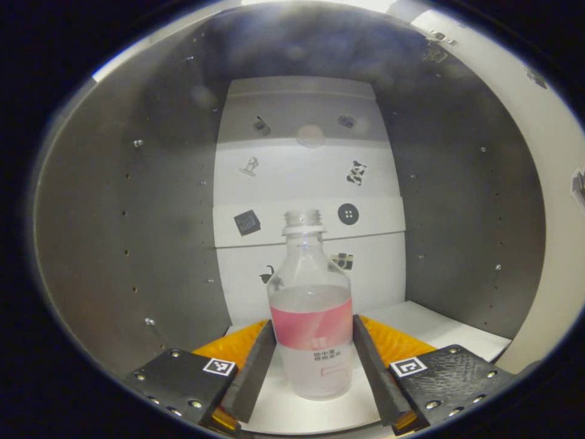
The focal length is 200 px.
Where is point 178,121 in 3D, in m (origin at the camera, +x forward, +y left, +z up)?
(0.186, 0.149, 0.139)

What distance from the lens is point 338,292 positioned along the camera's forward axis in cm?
11.0

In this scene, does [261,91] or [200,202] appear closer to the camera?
[200,202]

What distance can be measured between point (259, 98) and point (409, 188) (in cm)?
41.5

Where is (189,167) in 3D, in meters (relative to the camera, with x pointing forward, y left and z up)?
(0.240, 0.148, 0.082)

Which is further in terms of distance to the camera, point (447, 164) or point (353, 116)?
point (353, 116)

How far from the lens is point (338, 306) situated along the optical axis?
10.6cm

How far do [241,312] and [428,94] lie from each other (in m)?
0.572

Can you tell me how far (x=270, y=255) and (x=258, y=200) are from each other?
0.113m

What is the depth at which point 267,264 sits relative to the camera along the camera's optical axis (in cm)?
33.9

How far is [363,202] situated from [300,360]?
0.326m

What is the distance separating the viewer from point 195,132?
0.811 ft

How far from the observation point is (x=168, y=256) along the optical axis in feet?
0.581

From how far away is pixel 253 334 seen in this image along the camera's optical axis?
0.114m

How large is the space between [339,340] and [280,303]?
5.0cm

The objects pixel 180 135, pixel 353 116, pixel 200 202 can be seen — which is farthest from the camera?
pixel 353 116

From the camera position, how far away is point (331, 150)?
14.57 inches

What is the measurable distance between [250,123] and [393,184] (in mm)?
343

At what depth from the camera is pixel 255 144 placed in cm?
36.4

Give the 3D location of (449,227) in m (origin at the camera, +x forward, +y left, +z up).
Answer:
(0.230, -0.242, -0.014)

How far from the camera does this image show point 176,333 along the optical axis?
14.3 centimetres

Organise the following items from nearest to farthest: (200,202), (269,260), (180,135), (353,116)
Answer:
(180,135)
(200,202)
(269,260)
(353,116)
